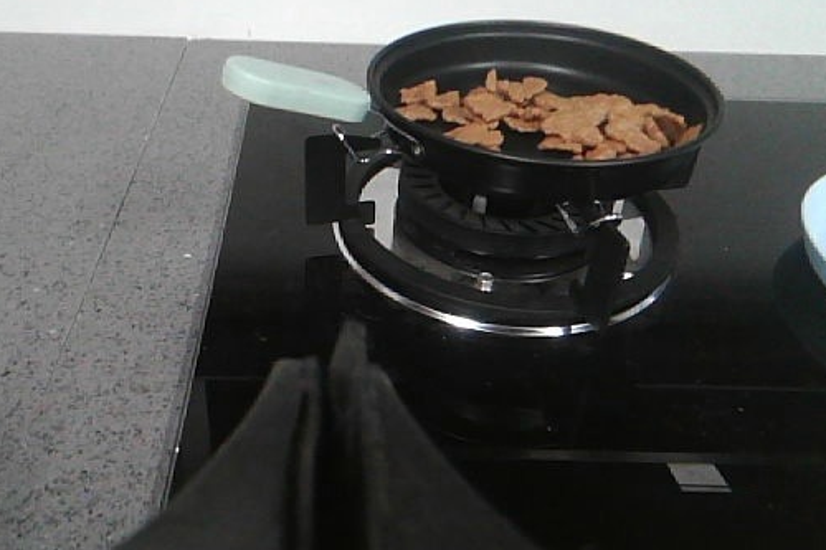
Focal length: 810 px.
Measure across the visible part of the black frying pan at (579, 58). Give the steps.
Physical size ≈ 21.4 cm
Edge pixels: (227, 87), (718, 124)
Size in pixels = √((718 - 227)² + (124 - 87)²) = 492 px
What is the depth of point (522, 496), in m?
0.297
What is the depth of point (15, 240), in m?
0.425
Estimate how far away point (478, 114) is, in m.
0.399
